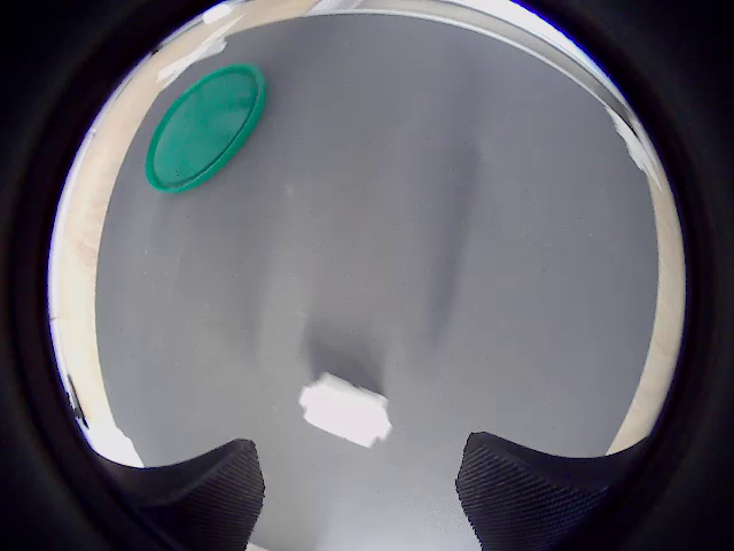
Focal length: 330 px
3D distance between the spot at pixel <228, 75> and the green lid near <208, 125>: 4.0 centimeters.
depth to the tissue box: Not in this picture.
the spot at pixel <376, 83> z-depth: 11.7 centimeters.
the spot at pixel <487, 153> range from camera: 11.3 centimeters.
